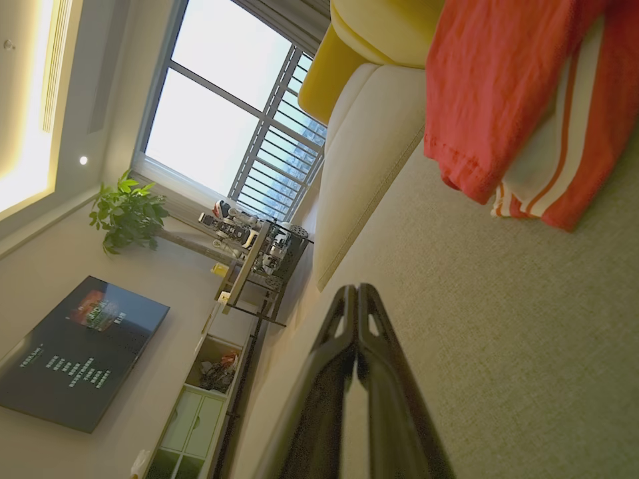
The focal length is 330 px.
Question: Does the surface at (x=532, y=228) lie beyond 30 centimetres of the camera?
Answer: Nope.

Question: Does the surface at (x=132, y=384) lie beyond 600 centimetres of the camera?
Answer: Nope.

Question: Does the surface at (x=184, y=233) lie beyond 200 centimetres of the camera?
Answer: Yep.

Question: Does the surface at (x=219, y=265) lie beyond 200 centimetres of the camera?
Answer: Yep.

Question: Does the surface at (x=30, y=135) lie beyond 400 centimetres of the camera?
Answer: Nope.

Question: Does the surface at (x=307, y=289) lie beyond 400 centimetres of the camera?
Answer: Nope.

